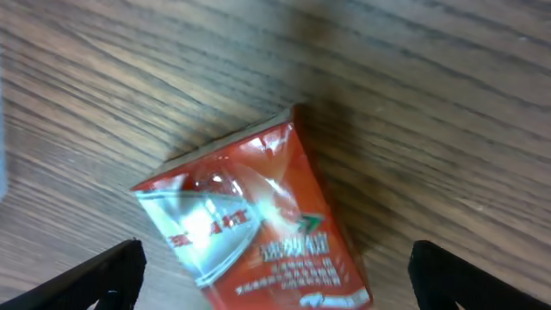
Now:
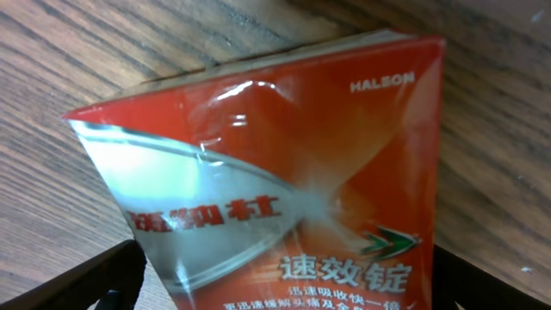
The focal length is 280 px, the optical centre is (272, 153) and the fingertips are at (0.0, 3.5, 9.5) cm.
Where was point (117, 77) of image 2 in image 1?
[154, 151]
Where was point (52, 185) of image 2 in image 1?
[102, 224]
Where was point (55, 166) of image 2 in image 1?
[106, 210]
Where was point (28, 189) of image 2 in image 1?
[84, 228]
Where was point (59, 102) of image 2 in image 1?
[115, 168]
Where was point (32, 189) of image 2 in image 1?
[87, 228]
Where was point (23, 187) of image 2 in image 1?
[81, 227]
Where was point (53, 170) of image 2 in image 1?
[104, 213]
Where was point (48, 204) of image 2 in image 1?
[97, 239]
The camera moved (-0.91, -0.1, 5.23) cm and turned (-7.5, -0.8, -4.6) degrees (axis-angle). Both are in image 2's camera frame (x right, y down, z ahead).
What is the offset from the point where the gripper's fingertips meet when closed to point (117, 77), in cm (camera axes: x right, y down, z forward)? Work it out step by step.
Same point in image 1: (154, 151)
Lens distortion: small
Corrected for the turn = (154, 151) rotated by (7.5, 0.8, 4.6) degrees = (159, 105)
Disparity in x = 159 − 117 = 42 px
Pixels from centre = 159 − 272 = -113 px
Depth = (focal length × move right − pixels from centre × move ahead) / disparity = (280 × (-0.91) − (-113) × 5.23) / 42 = (-254.8 − (-590.99)) / 42 = 336.19 / 42 = 8.0 cm
Right of the camera = (x − centre x) × depth / focal length = (117 − 272) × 8.0 / 280 = -4.4 cm
Down from the camera = (y − centre y) × depth / focal length = (77 − 153) × 8.0 / 280 = -2.2 cm
Offset = (right, down, depth) − fingertips = (-4.4, -2.2, 8.0) − (0.0, 3.5, 9.5) = (-4.4, -5.7, -1.5) cm
Is that point where the fingertips would close? no
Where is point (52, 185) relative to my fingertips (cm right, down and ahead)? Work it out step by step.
Same point in image 1: (102, 224)
Lens distortion: small
Corrected for the turn = (102, 224) rotated by (7.5, 0.8, 4.6) degrees = (107, 172)
Disparity in x = 107 − 52 = 55 px
Pixels from centre = 107 − 272 = -165 px
Depth = (focal length × move right − pixels from centre × move ahead) / disparity = (280 × (-0.91) − (-165) × 5.23) / 55 = (-254.8 − (-862.95)) / 55 = 608.15 / 55 = 11.1 cm
Right of the camera ≈ -8.9 cm
Down from the camera ≈ 1.3 cm
Offset = (right, down, depth) − fingertips = (-8.9, 1.3, 11.1) − (0.0, 3.5, 9.5) = (-8.9, -2.2, 1.6) cm
Is that point where the fingertips would close? no
